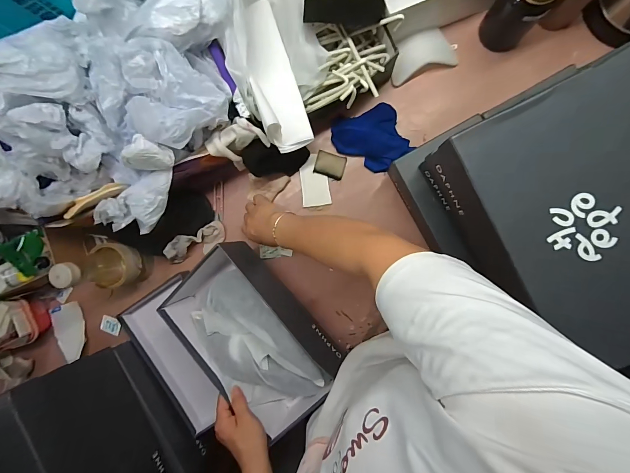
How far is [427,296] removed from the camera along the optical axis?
261 millimetres

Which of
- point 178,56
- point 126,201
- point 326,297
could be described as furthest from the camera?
point 326,297

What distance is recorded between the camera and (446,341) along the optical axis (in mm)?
220

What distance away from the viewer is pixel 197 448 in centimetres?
63.9

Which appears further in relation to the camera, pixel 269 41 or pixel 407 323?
pixel 269 41

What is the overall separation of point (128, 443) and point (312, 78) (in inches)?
26.35

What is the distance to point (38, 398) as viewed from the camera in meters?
0.426

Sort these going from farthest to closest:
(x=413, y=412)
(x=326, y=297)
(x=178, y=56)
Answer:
(x=326, y=297), (x=178, y=56), (x=413, y=412)

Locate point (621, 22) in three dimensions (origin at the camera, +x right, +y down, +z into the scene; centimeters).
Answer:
(53.6, -37.4, 55.0)

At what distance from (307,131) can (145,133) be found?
0.803ft

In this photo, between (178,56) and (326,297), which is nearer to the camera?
(178,56)

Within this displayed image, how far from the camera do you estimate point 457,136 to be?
337 mm

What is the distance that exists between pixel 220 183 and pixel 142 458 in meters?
0.505

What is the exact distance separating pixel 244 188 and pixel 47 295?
0.483m

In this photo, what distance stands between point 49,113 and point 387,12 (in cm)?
52.1

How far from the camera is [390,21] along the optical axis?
1.662 ft

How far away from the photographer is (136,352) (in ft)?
2.097

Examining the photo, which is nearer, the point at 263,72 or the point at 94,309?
the point at 263,72

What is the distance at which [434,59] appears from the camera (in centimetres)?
58.3

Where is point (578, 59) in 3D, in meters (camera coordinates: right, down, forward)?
(0.477, -0.320, 0.568)

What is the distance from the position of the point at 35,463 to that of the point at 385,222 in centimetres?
63.5

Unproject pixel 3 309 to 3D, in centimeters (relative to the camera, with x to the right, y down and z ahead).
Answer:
(-59.9, 14.1, 60.4)

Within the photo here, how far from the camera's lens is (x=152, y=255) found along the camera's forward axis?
2.183 feet
